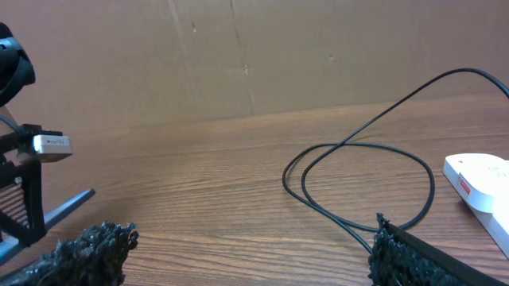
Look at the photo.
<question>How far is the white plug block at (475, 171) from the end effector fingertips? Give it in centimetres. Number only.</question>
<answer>30.8</answer>
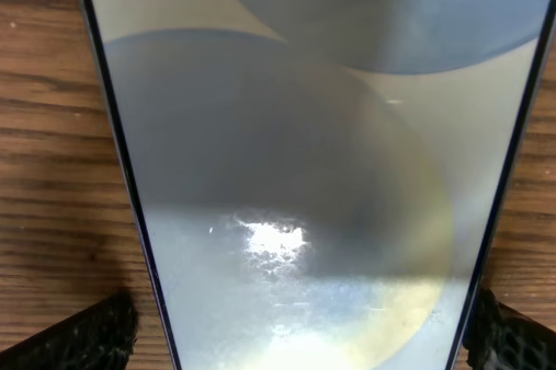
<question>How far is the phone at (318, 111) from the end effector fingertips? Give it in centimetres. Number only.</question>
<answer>5.6</answer>
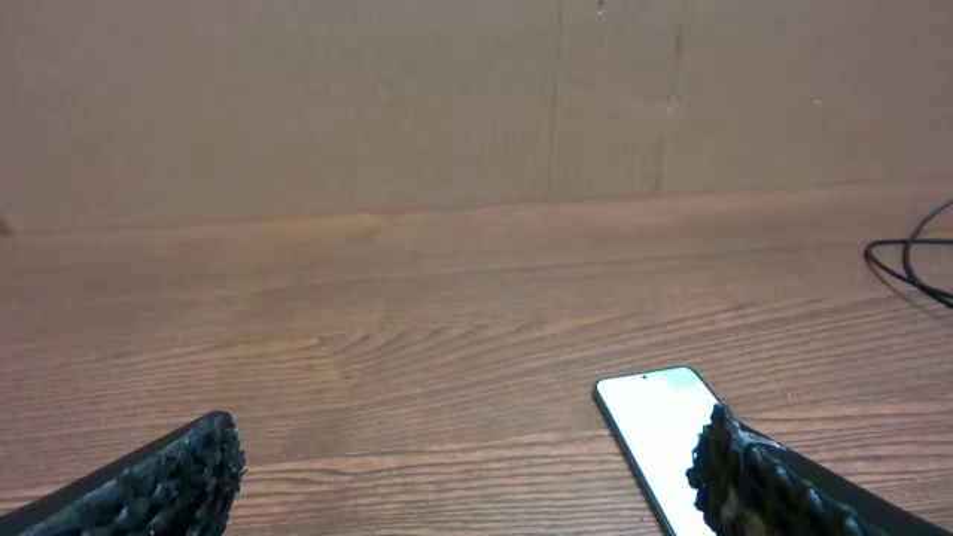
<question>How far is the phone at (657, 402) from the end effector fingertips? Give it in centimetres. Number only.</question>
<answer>25.6</answer>
